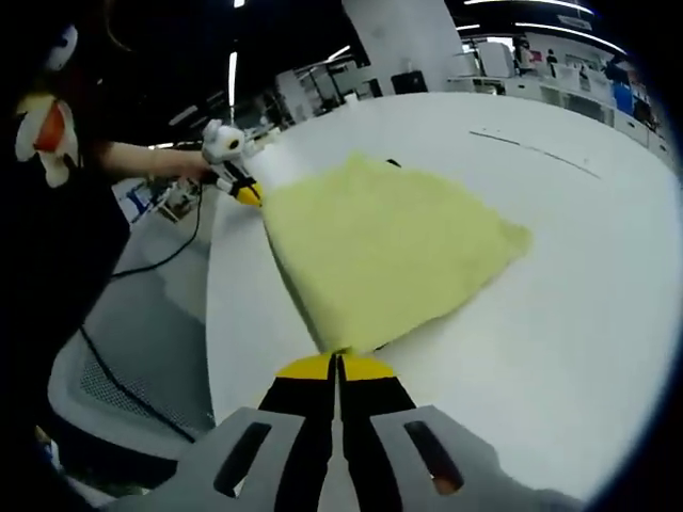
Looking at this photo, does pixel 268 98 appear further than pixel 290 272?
Yes

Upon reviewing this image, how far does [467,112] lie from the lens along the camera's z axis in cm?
48.2

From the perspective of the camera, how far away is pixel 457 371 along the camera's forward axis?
4.57 inches

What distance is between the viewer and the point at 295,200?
0.364 metres

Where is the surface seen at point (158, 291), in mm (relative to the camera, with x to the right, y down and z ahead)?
(-266, 52, 256)

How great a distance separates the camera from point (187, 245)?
392mm

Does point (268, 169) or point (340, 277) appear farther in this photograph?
point (268, 169)

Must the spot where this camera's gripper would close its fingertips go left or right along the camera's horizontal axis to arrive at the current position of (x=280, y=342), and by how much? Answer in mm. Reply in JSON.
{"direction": "left", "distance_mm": 62}

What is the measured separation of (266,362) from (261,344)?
2.2 cm

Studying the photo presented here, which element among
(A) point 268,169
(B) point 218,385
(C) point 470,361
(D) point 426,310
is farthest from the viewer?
(A) point 268,169

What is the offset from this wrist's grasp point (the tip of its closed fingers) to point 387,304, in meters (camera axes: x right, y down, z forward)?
(0.026, -0.020, 0.033)

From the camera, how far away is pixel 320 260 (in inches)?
8.90

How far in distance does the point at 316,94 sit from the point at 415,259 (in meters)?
6.635

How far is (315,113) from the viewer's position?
5374 millimetres

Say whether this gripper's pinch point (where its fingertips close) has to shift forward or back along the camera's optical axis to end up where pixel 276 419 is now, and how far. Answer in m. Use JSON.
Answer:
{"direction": "back", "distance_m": 0.072}

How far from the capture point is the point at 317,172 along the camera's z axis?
47.4 centimetres

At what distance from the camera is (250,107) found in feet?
14.716

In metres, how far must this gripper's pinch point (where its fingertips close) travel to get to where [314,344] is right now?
0.057

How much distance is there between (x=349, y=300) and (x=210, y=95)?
629.3 centimetres

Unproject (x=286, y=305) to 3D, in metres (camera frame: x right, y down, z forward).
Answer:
(-0.050, 0.049, 0.217)

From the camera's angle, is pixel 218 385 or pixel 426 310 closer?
pixel 426 310

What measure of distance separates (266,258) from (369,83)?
12.965ft

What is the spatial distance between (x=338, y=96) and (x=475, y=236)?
6.533 m

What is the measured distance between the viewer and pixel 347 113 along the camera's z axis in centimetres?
107.6

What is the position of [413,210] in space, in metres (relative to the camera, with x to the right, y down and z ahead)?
(0.082, -0.050, 0.231)

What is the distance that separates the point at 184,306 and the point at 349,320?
26.3 cm

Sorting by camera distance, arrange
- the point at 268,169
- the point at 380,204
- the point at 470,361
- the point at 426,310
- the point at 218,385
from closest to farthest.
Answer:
the point at 470,361, the point at 426,310, the point at 218,385, the point at 380,204, the point at 268,169
